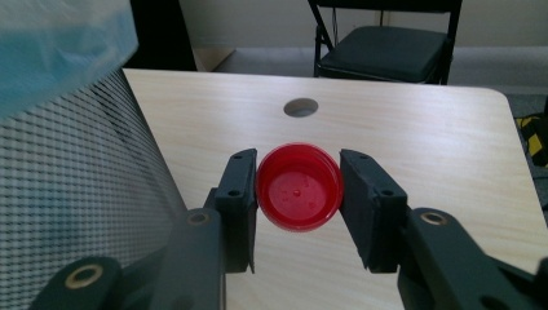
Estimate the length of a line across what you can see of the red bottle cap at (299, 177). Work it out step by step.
True size ≈ 2.9 cm
Endpoints: (299, 144), (299, 231)
Apparent size = 231 − 144 = 87 px
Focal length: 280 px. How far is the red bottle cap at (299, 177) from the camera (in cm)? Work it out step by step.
Depth = focal length × true size / apparent size = 280 × 2.9 / 87 = 9.3 cm
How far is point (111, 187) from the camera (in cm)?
14.9
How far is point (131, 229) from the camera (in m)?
0.169
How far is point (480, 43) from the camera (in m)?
1.287
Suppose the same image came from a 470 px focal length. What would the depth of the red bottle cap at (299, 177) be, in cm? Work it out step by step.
Depth = focal length × true size / apparent size = 470 × 2.9 / 87 = 15.7 cm
